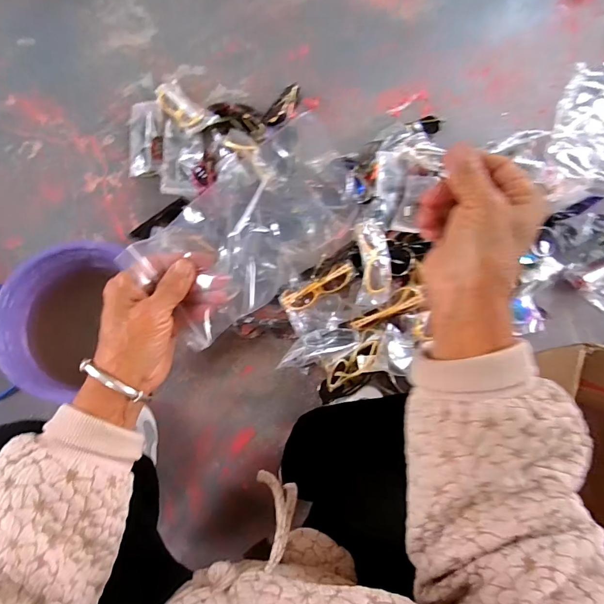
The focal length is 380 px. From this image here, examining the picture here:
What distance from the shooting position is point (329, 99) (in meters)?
0.959

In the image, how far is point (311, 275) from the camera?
29.22 inches

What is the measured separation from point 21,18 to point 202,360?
100.5 centimetres

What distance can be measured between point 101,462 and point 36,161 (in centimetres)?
86.3

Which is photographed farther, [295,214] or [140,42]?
[140,42]

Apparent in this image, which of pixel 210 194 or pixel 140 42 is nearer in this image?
pixel 210 194

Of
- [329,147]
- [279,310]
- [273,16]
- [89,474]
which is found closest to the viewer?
[89,474]

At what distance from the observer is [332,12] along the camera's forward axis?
1.056 m

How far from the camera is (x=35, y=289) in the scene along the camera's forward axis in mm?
644

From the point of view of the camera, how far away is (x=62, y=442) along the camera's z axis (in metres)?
0.233

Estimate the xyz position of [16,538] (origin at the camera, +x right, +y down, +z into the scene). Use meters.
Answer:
(-0.170, 0.141, 0.196)

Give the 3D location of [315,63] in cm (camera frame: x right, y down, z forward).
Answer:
(1.9, -57.7, 99.4)

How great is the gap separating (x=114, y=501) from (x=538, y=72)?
1308 millimetres

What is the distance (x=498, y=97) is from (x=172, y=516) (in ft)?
3.924

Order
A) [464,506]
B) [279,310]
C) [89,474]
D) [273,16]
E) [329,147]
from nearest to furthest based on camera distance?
[89,474], [464,506], [279,310], [329,147], [273,16]

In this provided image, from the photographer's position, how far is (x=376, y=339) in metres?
0.781

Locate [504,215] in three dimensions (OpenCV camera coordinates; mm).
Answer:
(123, -52, 264)

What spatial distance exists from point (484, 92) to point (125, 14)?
935 mm

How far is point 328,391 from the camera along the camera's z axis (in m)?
0.716

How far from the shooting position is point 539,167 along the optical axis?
915 mm

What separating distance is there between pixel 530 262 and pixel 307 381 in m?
0.487

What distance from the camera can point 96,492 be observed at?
0.744 ft

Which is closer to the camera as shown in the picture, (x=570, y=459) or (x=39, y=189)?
(x=570, y=459)
